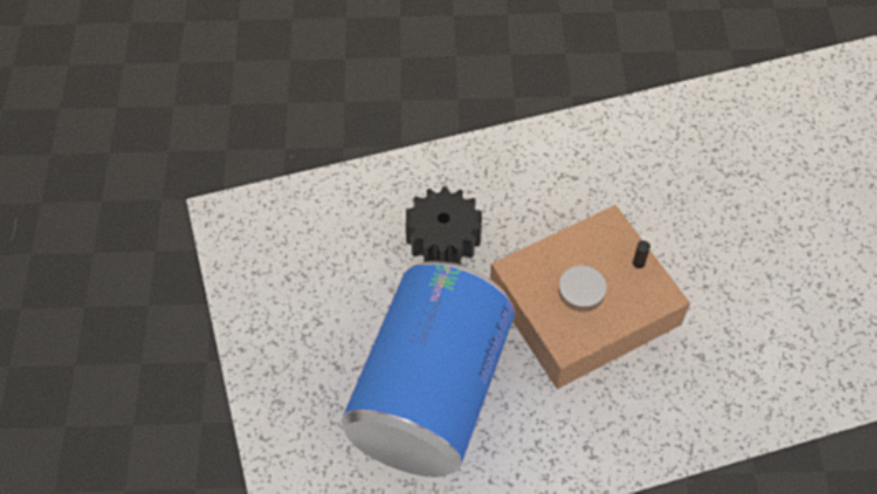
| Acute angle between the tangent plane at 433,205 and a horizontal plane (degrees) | 0 |
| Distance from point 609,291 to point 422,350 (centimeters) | 13.9 |
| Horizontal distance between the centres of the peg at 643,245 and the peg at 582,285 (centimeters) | 4.3 |
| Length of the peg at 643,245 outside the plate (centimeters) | 2.1 |
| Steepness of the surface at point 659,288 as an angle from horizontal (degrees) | 0 |
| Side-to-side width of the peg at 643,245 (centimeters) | 0.9 |
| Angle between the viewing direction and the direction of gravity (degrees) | 32 |
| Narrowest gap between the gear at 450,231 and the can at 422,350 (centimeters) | 3.2 |
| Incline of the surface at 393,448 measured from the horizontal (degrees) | 90 |
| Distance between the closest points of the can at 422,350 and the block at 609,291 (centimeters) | 0.8 |
